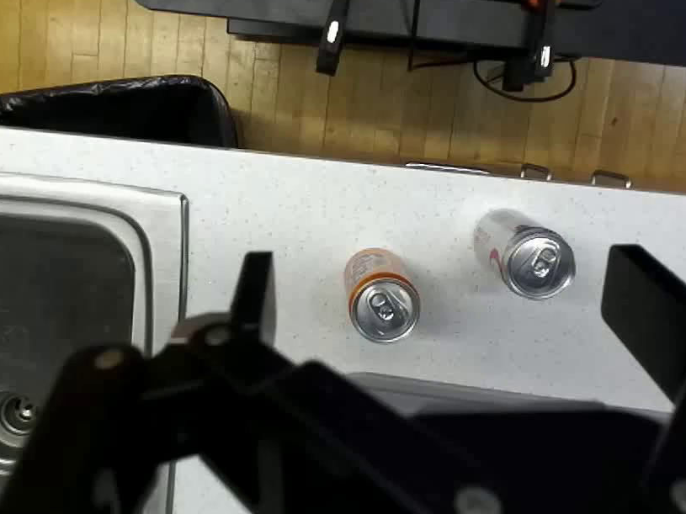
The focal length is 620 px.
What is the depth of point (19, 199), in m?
0.562
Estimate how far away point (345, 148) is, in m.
1.385
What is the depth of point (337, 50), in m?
0.561
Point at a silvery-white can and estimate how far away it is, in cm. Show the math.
Location: (523, 250)
Opposite edges: (501, 278), (546, 228)
Span in pixels = √((546 − 501)² + (278 − 228)²) = 67 px
Actual span ≈ 5.0 cm
Distance = focal length × actual span ÷ span in pixels = 620 × 5.0 ÷ 67 = 46.3 cm
